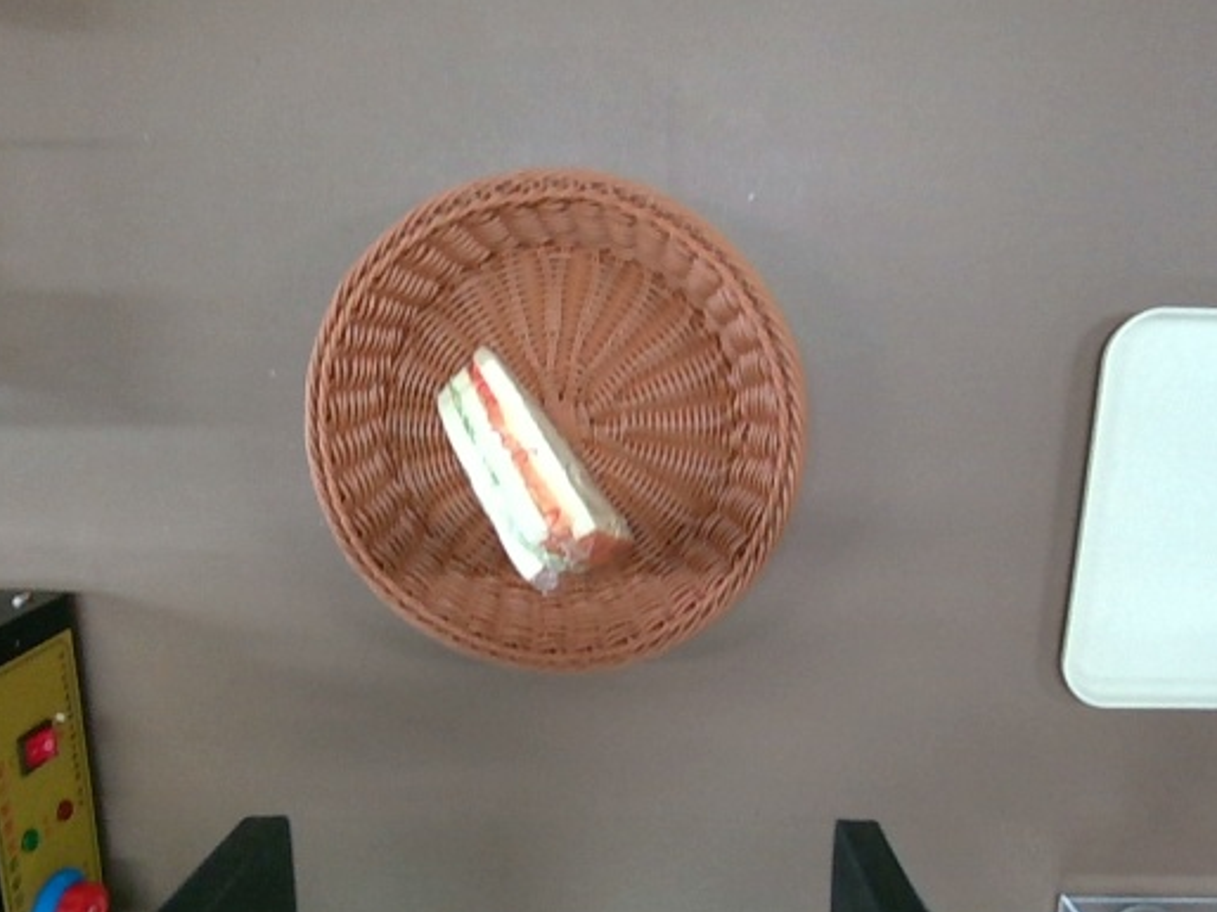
**What distance is the yellow panel from the camera at (centimetres)? Tell me briefly.**
The yellow panel is at a depth of 56cm.

**The reddish-brown woven basket width (centimetres)? Tell me briefly.**
The reddish-brown woven basket is roughly 29cm across.

**What's the depth to the sandwich (centimetres)? Tell me briefly.**
Seen from the camera, the sandwich lies at a depth of 50cm.

